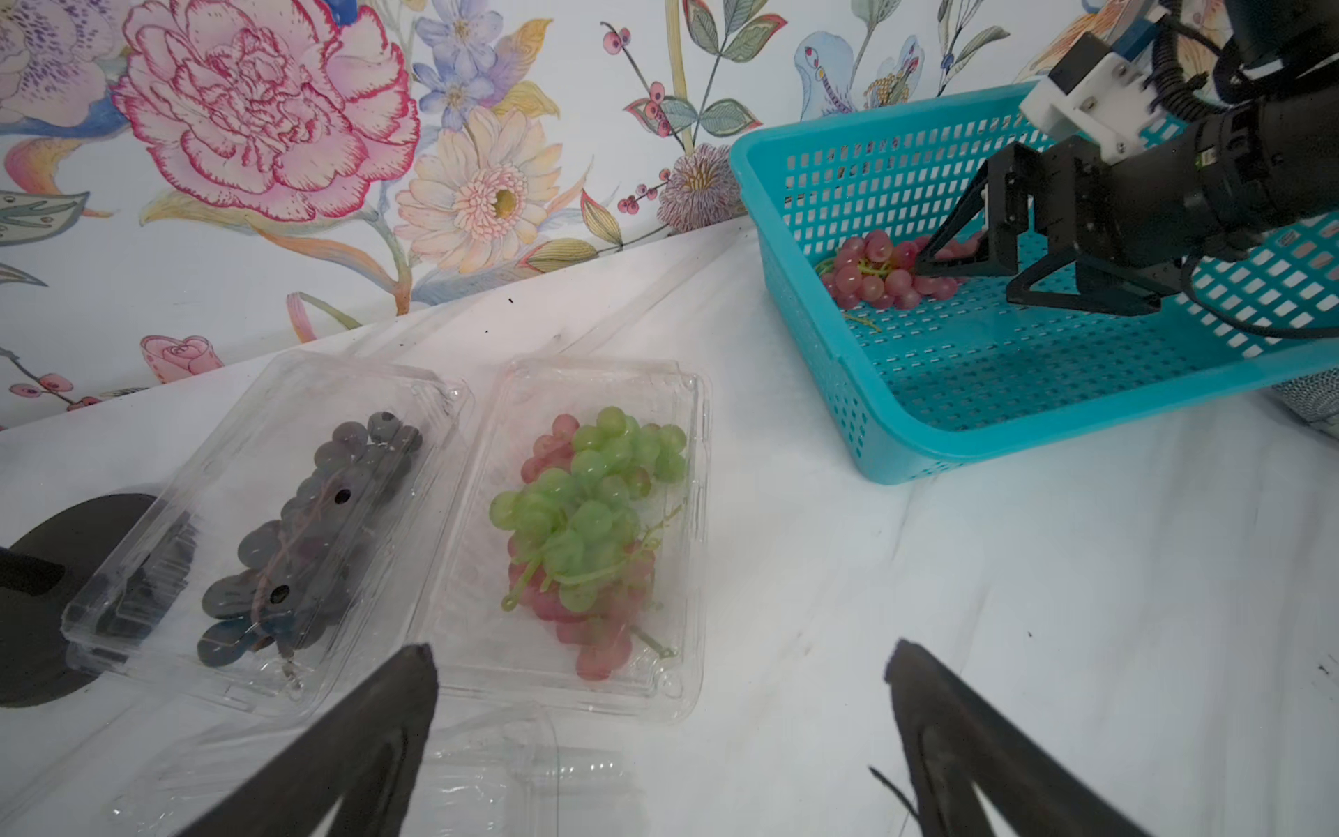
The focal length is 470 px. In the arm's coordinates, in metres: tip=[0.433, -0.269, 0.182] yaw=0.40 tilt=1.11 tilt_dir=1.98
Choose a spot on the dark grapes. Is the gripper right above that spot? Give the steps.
Dark grapes: pixel (319, 523)
Going straight down, the gripper lands at: (674, 736)
Error right in the image ≈ -0.186 m
Error up in the image ≈ 0.086 m
Image right, in the arm's axes = (cos(yaw), sin(yaw)) = (cos(0.40), sin(0.40)) = (0.921, 0.389)
Image up, in the arm's axes = (-sin(yaw), cos(yaw)) = (-0.389, 0.921)
Move = error right × image right + error up × image up = -0.186 × (0.921, 0.389) + 0.086 × (-0.389, 0.921) = (-0.205, 0.007) m
New position = tip + move = (0.433, -0.269) + (-0.205, 0.007) = (0.228, -0.262) m
Length of the move = √((-0.205)² + 0.007²) = 0.205 m
Lined up (within 0.02 m)? 0.205 ≥ 0.02, so no
